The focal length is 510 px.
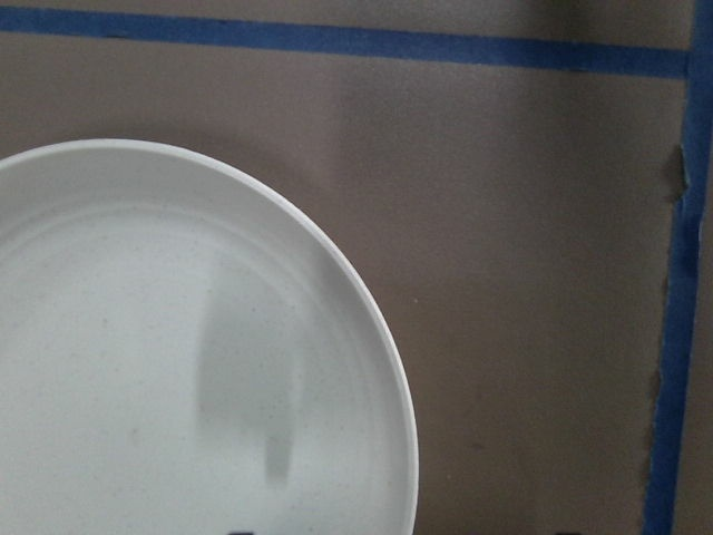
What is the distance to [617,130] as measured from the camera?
0.178m

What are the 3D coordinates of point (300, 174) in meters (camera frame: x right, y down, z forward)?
(-0.021, -0.033, 0.188)

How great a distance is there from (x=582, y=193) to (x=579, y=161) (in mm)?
11

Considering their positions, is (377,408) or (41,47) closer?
(377,408)

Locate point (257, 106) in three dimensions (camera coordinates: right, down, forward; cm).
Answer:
(-3.7, -5.9, 18.9)

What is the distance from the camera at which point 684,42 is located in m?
0.176

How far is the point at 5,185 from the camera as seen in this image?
0.563 feet

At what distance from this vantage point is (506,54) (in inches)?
7.12

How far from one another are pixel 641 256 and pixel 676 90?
0.058 meters

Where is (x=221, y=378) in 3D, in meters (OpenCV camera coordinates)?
(-0.049, 0.040, 0.185)

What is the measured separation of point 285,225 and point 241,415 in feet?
0.231

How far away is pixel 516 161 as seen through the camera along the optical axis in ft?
0.593

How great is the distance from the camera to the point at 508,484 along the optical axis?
181 millimetres

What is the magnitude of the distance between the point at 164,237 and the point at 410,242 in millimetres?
88

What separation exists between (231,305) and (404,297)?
6.2cm

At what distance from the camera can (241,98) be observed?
19.0cm

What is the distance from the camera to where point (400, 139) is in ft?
0.605

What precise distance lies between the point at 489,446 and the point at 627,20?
0.511 feet

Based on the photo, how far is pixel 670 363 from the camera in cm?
17.6

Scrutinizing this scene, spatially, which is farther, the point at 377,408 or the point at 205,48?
the point at 205,48
